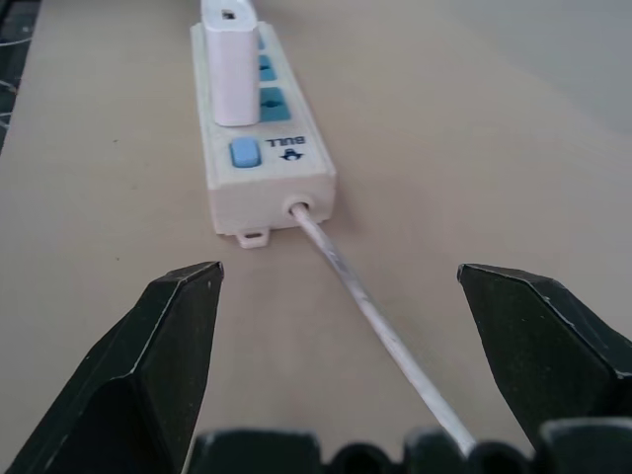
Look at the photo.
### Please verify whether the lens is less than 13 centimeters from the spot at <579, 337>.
yes

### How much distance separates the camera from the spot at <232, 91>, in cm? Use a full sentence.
In camera coordinates, the spot at <232, 91> has a depth of 18.4 centimeters.

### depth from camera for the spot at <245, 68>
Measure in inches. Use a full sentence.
Measured from the camera, the spot at <245, 68> is 7.0 inches away.

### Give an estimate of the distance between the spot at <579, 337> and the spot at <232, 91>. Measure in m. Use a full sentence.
Taking depth into account, the spot at <579, 337> and the spot at <232, 91> are 0.169 meters apart.

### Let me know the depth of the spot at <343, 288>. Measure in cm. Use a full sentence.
The spot at <343, 288> lies at roughly 18.1 centimeters from the camera.

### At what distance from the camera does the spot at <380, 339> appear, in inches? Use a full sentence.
The spot at <380, 339> sits 6.1 inches from the camera.

